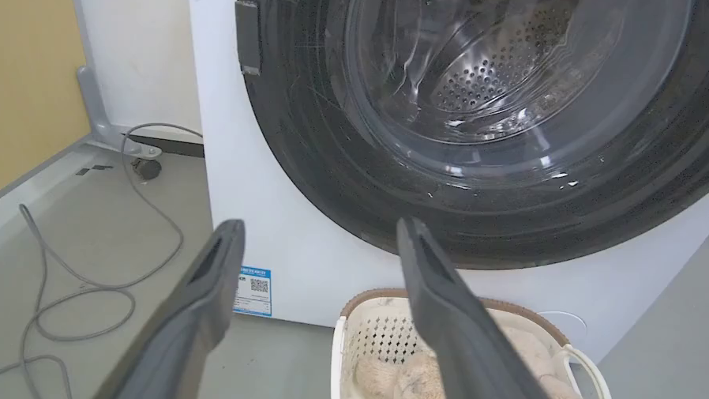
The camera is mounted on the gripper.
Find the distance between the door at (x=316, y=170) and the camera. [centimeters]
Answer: 42.0 cm
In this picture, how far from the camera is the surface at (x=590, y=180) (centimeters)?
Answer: 41.6 cm
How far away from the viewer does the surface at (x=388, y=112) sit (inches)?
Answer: 17.5 in
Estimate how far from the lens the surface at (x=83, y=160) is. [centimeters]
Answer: 100.2 cm
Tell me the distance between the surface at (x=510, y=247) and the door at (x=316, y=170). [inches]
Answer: 9.4 in
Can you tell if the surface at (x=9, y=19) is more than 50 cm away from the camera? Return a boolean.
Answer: True
